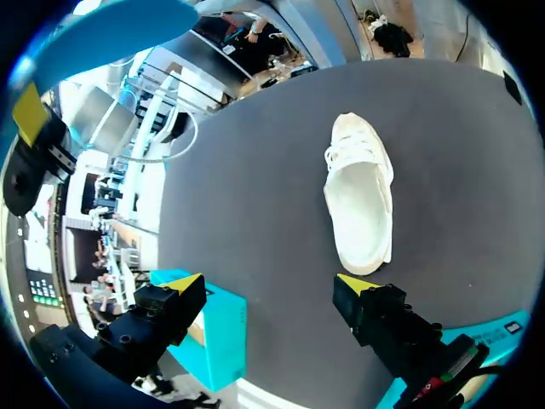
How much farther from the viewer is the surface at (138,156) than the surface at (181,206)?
89.3cm.
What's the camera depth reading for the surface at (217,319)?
34.2cm.
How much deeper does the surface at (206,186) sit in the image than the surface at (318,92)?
20.0cm.
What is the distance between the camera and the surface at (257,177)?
46.3cm.
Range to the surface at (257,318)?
39.9cm.
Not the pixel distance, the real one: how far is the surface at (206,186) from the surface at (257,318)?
44.7cm.
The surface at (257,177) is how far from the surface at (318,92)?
28.4cm.
